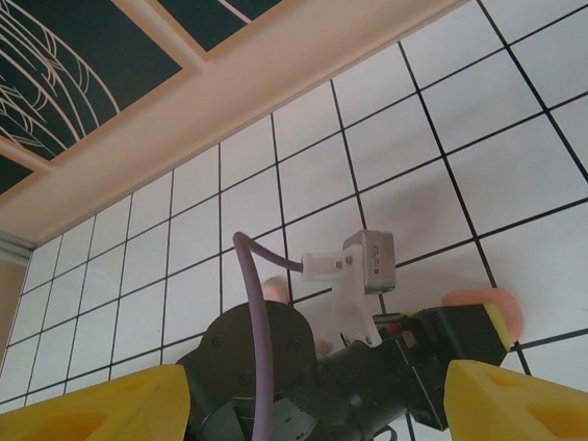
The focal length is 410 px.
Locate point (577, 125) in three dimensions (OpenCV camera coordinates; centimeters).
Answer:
(25.3, -8.5, 35.9)

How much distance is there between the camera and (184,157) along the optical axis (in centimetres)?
68.8

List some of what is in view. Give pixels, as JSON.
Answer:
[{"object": "pink case", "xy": [484, 299]}, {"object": "purple cable", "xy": [255, 291]}]

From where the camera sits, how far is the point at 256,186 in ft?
1.833

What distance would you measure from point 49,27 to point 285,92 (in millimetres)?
306

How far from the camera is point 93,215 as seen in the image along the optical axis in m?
0.777

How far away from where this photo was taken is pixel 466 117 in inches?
16.77

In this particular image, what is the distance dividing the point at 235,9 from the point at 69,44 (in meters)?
0.218

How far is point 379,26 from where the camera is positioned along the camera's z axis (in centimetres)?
53.9

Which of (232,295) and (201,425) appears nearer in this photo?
(201,425)

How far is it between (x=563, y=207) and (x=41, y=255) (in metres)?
0.884

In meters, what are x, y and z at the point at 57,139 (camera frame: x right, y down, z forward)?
(-0.375, -0.128, 0.664)

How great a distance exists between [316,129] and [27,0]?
367mm

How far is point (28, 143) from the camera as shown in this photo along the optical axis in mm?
666

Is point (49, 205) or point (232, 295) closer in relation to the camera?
point (232, 295)

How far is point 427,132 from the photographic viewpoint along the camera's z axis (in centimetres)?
44.5

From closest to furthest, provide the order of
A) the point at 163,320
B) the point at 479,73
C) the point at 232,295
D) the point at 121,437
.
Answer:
the point at 121,437
the point at 479,73
the point at 232,295
the point at 163,320

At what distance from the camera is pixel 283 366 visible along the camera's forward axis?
7.53 inches
